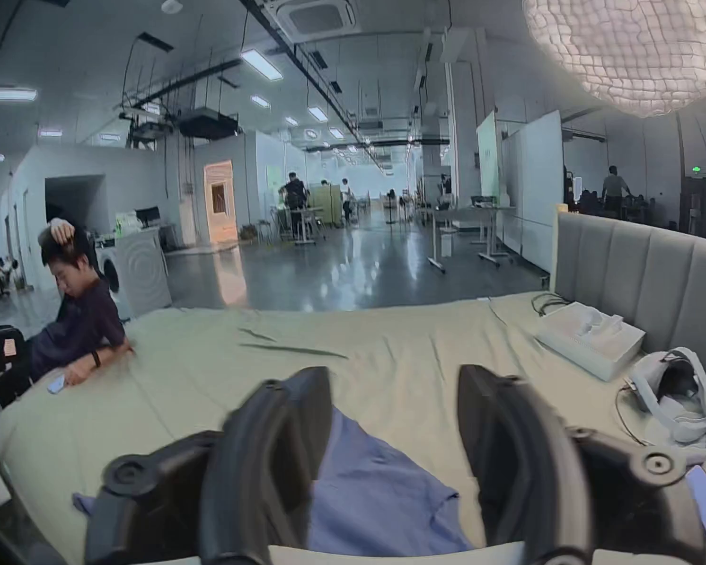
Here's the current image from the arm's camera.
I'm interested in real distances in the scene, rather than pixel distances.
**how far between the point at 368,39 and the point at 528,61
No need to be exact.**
It comes to 404 centimeters.

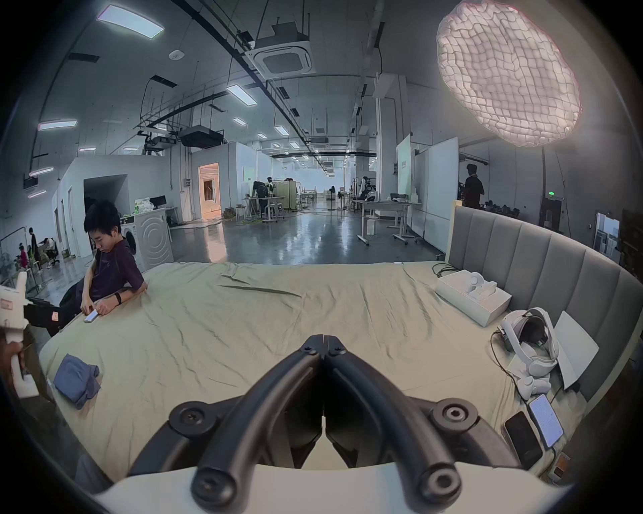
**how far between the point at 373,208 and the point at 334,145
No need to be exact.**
It comes to 511 centimeters.

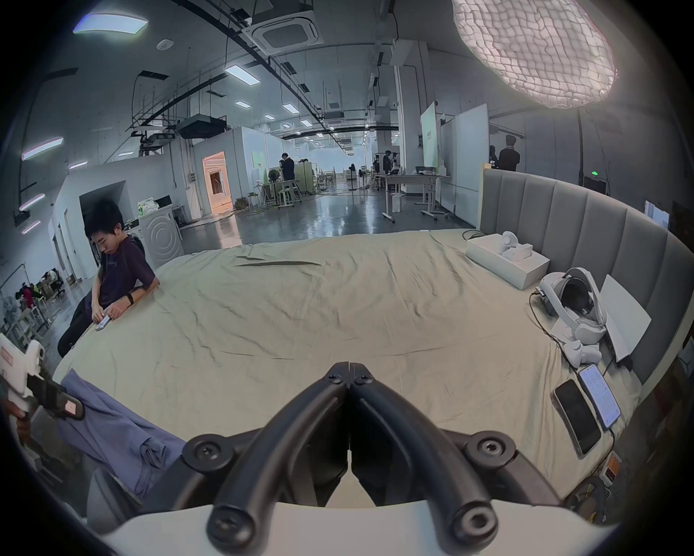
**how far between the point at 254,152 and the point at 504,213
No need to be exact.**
It comes to 758 centimeters.

